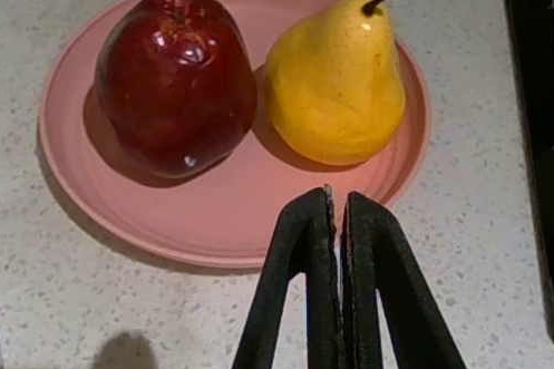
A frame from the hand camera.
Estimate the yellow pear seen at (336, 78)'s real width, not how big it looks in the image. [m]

0.065

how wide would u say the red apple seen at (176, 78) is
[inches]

2.8

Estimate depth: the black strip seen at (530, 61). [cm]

43.7

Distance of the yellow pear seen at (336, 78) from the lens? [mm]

331

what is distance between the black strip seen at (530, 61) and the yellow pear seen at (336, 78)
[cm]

17.0

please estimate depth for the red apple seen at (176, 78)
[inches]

12.3

